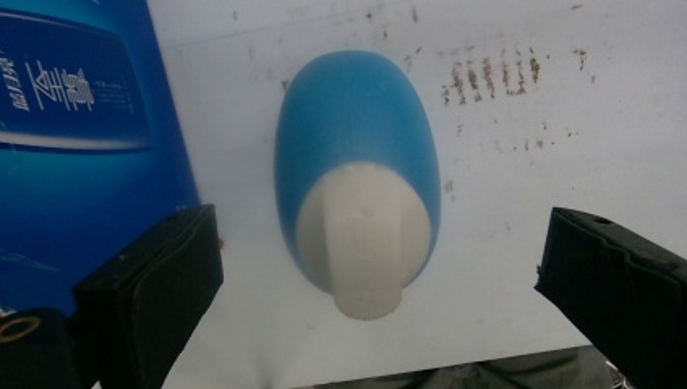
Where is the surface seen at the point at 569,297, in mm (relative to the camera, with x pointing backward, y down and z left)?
(-85, 25, -55)

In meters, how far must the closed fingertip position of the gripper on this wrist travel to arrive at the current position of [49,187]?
0.132

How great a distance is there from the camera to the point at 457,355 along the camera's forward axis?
1.010 ft

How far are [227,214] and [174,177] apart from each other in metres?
0.053

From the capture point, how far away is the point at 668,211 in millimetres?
277

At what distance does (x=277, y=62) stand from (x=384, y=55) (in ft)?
0.252

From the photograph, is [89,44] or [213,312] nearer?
[89,44]

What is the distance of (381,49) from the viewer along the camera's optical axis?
0.250 meters

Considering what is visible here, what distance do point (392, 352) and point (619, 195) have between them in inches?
8.83

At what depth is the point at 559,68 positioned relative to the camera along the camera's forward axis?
25.3 centimetres

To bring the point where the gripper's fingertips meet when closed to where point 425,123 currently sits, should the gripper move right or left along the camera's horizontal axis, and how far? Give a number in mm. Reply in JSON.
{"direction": "right", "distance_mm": 49}

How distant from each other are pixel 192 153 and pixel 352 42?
5.69 inches

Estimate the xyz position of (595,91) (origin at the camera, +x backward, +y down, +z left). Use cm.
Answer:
(-25.6, -7.6, -18.5)

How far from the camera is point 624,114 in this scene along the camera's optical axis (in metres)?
0.260

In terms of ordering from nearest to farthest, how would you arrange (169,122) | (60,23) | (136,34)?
1. (60,23)
2. (136,34)
3. (169,122)

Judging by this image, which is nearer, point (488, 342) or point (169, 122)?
point (169, 122)

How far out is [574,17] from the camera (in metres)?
0.245

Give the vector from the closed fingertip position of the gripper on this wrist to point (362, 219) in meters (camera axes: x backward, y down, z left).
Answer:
(0.038, -0.002, 0.006)

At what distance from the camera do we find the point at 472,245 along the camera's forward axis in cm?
28.4

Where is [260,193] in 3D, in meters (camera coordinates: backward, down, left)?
(-0.274, -0.001, 0.065)

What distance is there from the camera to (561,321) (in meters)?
0.300

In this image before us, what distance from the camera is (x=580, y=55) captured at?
0.823 ft

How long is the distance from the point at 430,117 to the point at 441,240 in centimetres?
9.8

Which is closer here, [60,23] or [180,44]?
[60,23]

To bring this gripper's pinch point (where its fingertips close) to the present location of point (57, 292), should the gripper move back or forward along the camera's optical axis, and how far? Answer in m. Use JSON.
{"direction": "forward", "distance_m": 0.023}

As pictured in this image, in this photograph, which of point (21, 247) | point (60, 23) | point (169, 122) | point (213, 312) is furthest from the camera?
point (213, 312)

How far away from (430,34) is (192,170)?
203mm
